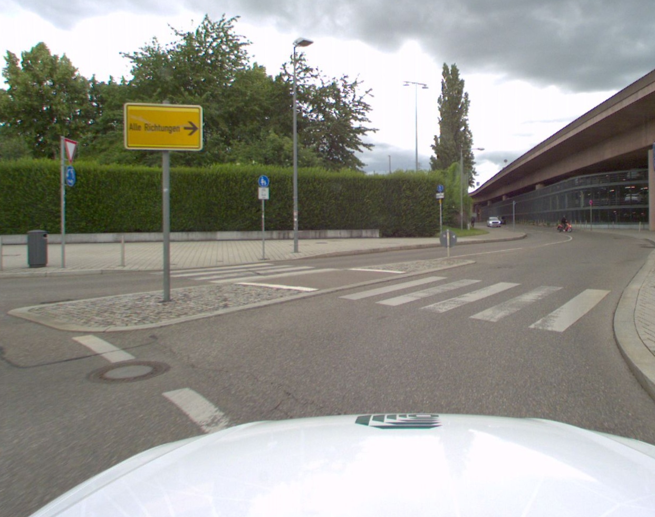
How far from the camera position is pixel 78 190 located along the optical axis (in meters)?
27.0

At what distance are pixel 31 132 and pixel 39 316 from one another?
34829mm

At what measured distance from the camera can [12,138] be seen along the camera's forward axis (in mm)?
37652

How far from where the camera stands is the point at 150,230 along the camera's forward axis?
28.0 m

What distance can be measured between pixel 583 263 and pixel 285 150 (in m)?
19.4

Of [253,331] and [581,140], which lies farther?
[581,140]

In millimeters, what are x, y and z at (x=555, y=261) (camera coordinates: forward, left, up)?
(15968, -7488, -102)

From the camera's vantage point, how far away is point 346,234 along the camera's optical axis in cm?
2977

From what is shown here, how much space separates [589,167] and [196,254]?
5974 cm

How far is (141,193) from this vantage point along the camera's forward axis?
89.2 feet

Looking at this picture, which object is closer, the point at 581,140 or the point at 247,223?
the point at 247,223

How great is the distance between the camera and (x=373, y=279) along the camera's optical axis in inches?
487

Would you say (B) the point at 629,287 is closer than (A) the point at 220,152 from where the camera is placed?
Yes

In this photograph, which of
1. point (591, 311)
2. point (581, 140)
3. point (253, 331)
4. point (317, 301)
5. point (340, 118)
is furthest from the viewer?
point (581, 140)

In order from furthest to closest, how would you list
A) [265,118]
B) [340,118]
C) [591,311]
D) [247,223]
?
1. [265,118]
2. [340,118]
3. [247,223]
4. [591,311]

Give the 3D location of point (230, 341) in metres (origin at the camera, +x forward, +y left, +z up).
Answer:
(6.68, 1.16, -1.01)

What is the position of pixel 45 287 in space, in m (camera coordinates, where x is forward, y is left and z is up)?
(12.66, 6.34, -0.60)

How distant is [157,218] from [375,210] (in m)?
11.9

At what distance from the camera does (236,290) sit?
10.8m

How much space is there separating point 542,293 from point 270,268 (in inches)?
333

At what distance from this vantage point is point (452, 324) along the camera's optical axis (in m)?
7.16

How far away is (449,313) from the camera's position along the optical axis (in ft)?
26.3

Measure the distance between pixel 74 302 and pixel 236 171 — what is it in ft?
63.1
